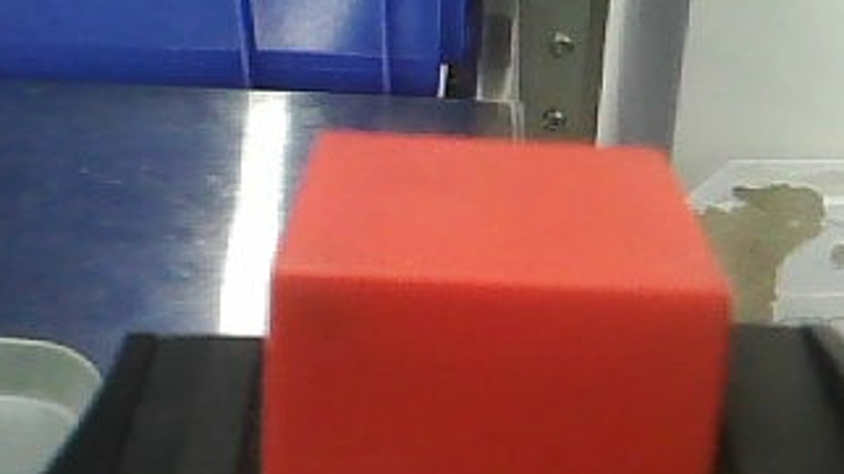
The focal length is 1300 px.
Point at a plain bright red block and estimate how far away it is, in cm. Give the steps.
Pixel: (496, 339)
Edge pixels: (267, 395), (717, 420)
Size in the image = sqrt((717 - 267)^2 + (420 - 395)^2) = 451 px
Actual size: about 3.2 cm
Distance = focal length * actual size / size in the image = 1300 * 3.2 / 451 = 9.2 cm
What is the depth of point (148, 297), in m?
0.45
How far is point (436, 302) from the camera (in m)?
0.09
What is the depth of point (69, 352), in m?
0.40
